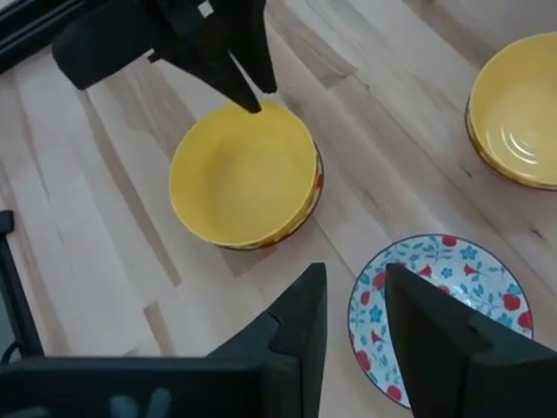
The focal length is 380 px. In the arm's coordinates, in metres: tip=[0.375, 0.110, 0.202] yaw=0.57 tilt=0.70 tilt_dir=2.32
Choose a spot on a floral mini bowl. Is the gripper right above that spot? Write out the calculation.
Floral mini bowl: pixel (469, 274)
Spot straight below the gripper: (369, 313)
Offset right in the picture: about 0.075 m
Offset up in the picture: about 0.029 m
Picture right, in the arm's axes = (cos(yaw), sin(yaw)) = (cos(0.57), sin(0.57)) = (0.842, 0.540)
Picture up, in the arm's axes = (-sin(yaw), cos(yaw)) = (-0.540, 0.842)
Move = offset right * picture right + offset up * picture up = 0.075 * (0.842, 0.540) + 0.029 * (-0.540, 0.842) = (0.047, 0.065) m
Goal = tip + move = (0.375, 0.110) + (0.047, 0.065) = (0.422, 0.175) m
Distance to move = sqrt(0.047^2 + 0.065^2) = 0.080 m
Lined up (within 0.02 m)? 0.080 >= 0.02, so no
